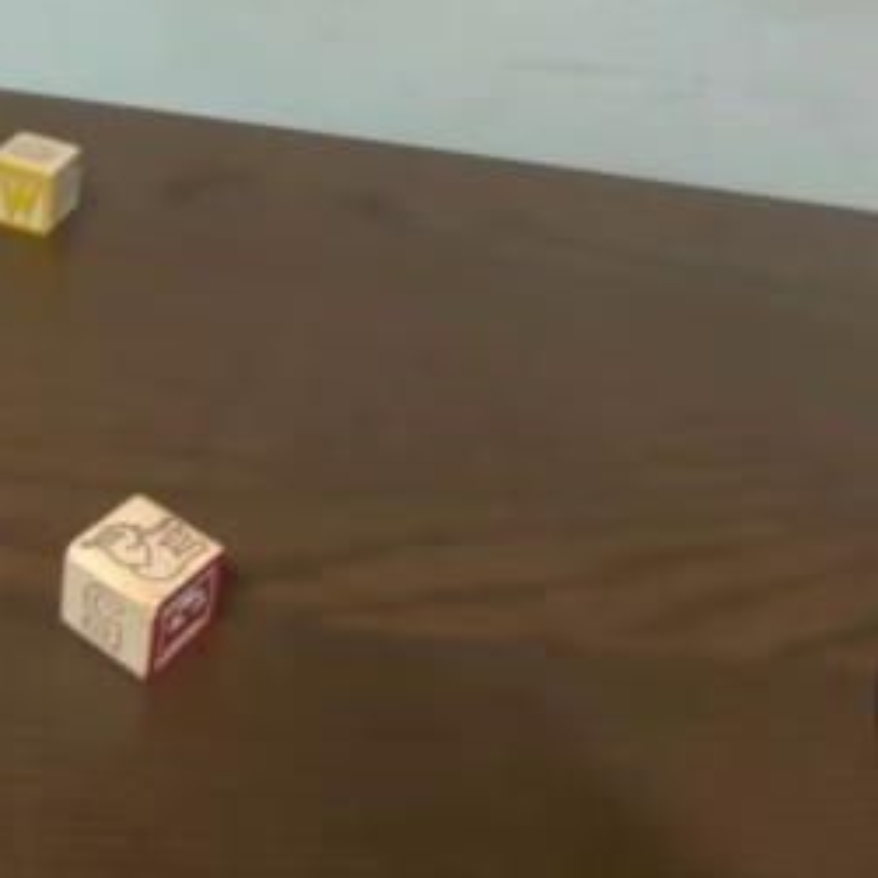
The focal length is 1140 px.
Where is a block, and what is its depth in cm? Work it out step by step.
Position in the image: (138, 606)
Edge pixels: (96, 646), (186, 521)
Size in pixels = sqrt((186 - 96)**2 + (646 - 521)**2) = 154 px
Actual size ~ 3.9 cm
Distance = focal length * actual size / size in pixels = 1140 * 3.9 / 154 = 28.9 cm
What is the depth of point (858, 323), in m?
0.55
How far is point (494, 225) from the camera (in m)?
0.57
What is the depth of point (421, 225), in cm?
55.5
